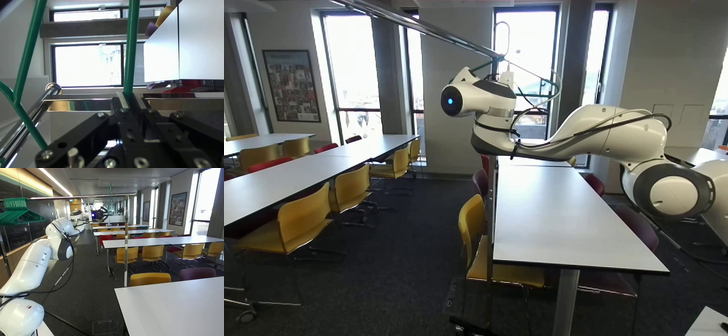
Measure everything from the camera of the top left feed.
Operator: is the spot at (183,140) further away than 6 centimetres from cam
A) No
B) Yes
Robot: B) Yes
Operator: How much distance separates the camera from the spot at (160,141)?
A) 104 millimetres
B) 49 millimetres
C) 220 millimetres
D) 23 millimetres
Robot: A) 104 millimetres
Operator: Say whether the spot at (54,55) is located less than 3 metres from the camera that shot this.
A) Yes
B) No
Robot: B) No
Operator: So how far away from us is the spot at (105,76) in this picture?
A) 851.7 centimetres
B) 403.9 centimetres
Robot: B) 403.9 centimetres
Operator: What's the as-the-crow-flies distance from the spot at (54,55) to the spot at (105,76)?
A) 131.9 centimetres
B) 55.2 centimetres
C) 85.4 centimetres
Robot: A) 131.9 centimetres
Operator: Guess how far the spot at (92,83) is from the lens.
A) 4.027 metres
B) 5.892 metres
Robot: A) 4.027 metres
